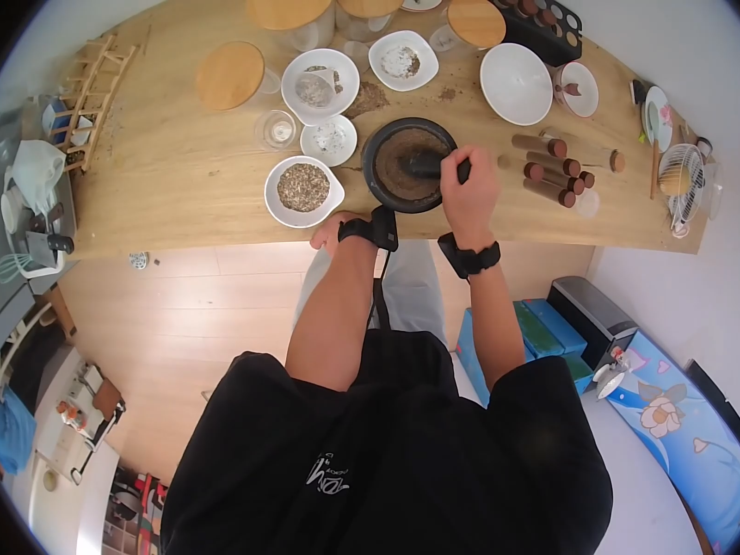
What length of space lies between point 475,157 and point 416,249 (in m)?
0.520

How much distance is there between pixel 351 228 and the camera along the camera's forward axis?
41.8cm

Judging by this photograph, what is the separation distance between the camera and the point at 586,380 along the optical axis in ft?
3.728

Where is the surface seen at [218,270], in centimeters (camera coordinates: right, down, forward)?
(-79.8, -3.6, 134.6)

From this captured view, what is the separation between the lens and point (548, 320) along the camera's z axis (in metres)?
1.509

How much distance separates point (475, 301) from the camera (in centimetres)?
38.2

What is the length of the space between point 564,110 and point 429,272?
20.70 inches

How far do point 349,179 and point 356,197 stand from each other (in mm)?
33

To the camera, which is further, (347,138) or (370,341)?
(370,341)

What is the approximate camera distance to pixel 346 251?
0.379 metres

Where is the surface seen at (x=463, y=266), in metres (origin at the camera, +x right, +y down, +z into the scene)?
(0.130, -0.015, 0.380)

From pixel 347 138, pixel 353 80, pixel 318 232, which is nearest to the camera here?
pixel 353 80

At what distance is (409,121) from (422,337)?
38.1 cm

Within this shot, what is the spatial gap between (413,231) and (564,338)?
4.471 ft

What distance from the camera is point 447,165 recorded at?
32.7 centimetres

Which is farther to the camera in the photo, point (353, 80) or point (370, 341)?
point (370, 341)

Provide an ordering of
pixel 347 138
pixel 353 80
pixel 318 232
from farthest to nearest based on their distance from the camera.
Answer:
pixel 318 232 → pixel 347 138 → pixel 353 80

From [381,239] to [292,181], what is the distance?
0.171 meters

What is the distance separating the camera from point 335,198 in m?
0.422

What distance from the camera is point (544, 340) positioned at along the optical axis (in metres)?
1.346

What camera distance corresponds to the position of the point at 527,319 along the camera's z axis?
1562mm

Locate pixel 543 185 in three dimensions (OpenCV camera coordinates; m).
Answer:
(0.329, -0.177, 0.449)
